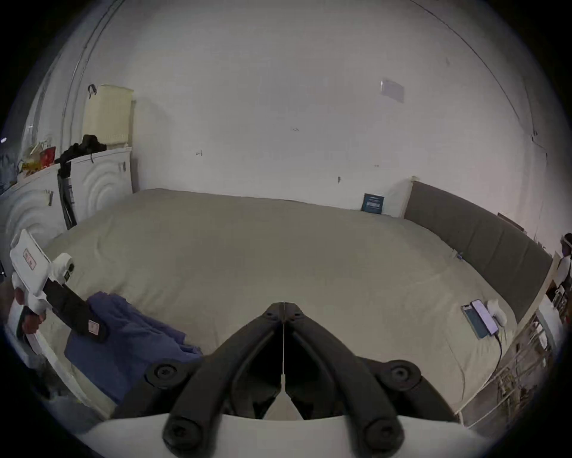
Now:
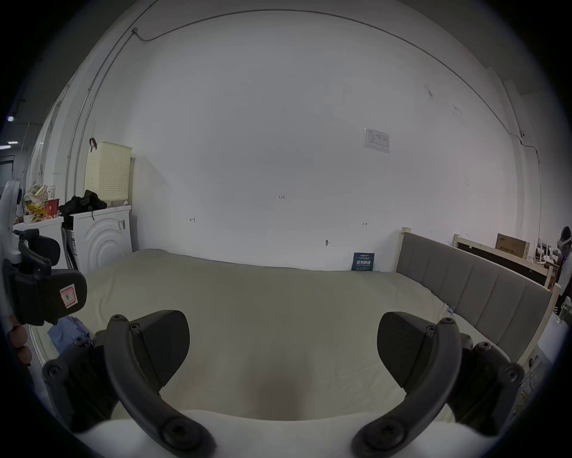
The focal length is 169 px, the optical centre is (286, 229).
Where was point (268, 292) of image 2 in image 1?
[284, 218]
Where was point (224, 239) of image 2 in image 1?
[233, 172]
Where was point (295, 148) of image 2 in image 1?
[312, 85]
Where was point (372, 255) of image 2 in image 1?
[381, 198]
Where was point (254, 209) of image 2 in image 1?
[266, 141]
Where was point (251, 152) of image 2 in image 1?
[266, 85]
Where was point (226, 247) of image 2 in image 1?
[234, 181]
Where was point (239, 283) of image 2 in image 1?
[252, 211]
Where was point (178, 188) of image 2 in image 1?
[184, 124]
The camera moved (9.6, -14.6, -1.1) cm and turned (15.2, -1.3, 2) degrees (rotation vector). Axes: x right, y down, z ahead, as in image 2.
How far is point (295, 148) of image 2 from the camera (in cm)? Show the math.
Same point in image 1: (312, 85)
Lens distortion: too large to triangulate
Depth ~ 104.6 cm
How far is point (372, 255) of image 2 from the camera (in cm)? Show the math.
Same point in image 1: (381, 198)
Lens distortion: too large to triangulate
Depth ~ 117.0 cm
